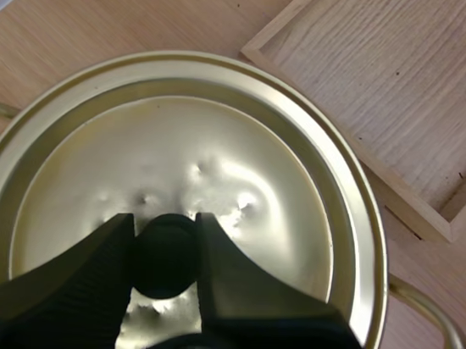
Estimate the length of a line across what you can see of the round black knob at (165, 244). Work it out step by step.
True size ≈ 2.9 cm
Endpoints: (165, 214), (165, 298)
Size in pixels = 298 - 214 = 84 px
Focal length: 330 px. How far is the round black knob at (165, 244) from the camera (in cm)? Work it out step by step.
Distance = focal length × true size / size in pixels = 330 × 2.9 / 84 = 11.4 cm
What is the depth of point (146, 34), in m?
0.225
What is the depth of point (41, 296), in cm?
6.6
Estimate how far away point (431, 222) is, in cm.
18.0
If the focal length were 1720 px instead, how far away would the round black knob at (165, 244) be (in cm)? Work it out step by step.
Distance = focal length × true size / size in pixels = 1720 × 2.9 / 84 = 59.4 cm
